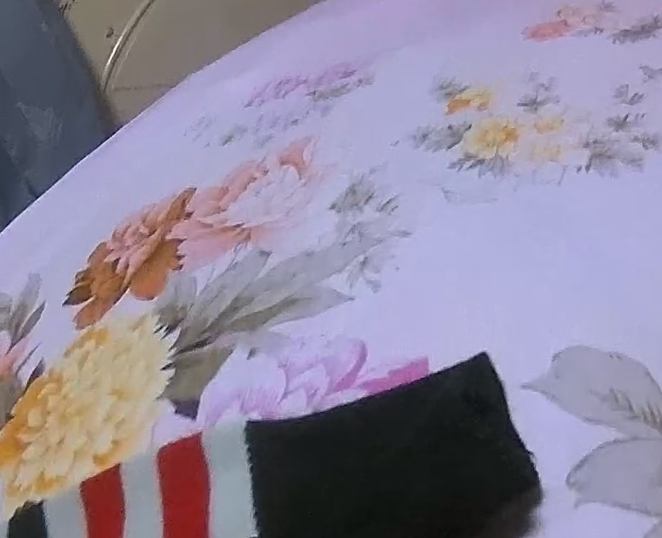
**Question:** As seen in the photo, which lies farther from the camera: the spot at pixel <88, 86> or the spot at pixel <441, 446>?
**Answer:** the spot at pixel <88, 86>

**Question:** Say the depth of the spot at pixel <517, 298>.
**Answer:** around 19.1 cm

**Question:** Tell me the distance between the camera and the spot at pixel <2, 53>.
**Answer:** around 133.4 cm

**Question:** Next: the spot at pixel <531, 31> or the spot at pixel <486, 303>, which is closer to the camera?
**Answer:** the spot at pixel <486, 303>

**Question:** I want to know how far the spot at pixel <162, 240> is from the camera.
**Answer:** around 36.2 cm

